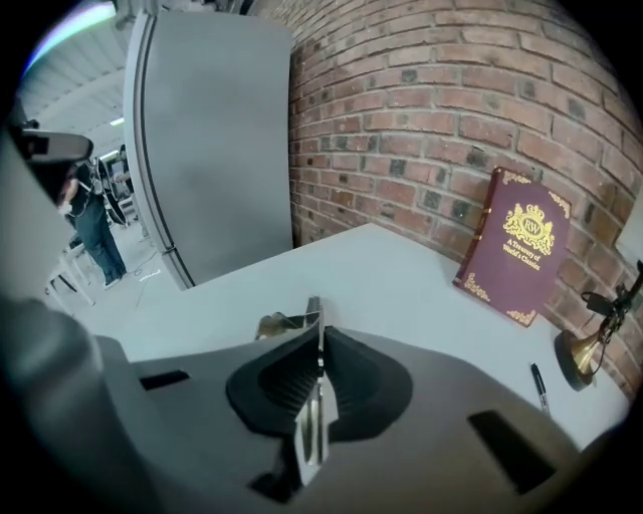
**Question:** Give me the range from the camera to the spot at (189, 308). (Unit: cm)
**Answer:** 17.0

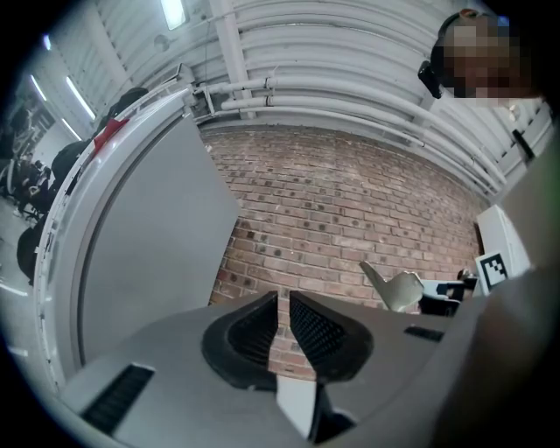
**Question:** Give me the range from the camera to the spot at (294, 213). (Unit: cm)
**Answer:** 71.4

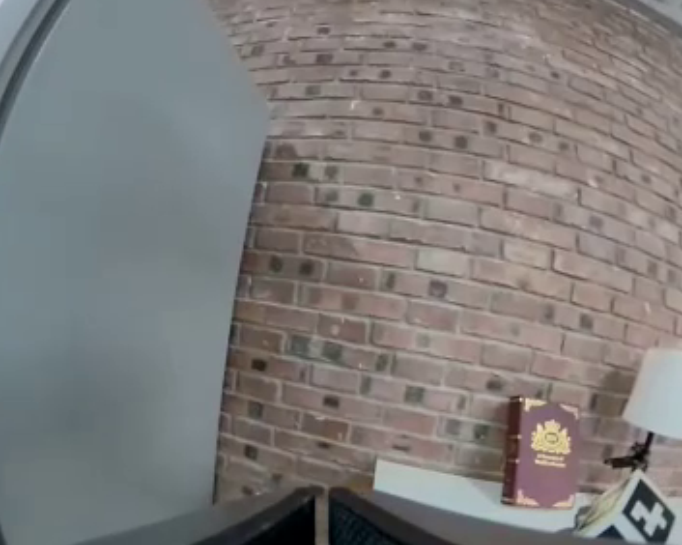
**Question:** Give me the range from the camera to the spot at (105, 275). (Unit: cm)
**Answer:** 27.3

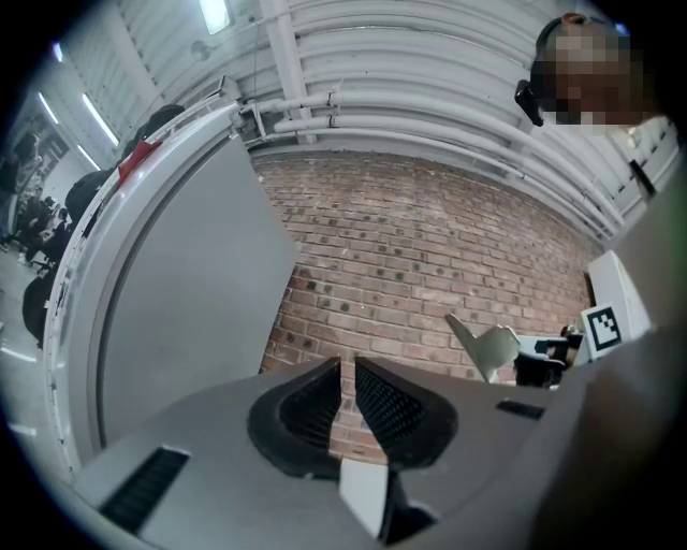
**Question:** Give me the range from the camera to the spot at (323, 302). (Unit: cm)
**Answer:** 64.7

